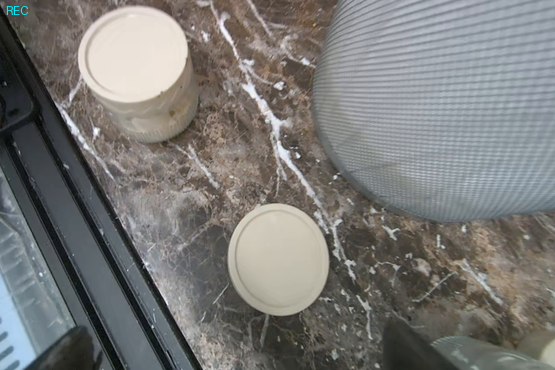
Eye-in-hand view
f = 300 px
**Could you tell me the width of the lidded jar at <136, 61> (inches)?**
2.9 inches

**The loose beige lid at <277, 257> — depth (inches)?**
9.2 inches

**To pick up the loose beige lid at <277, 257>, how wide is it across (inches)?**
3.1 inches

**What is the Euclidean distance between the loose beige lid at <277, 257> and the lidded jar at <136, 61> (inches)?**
6.8 inches

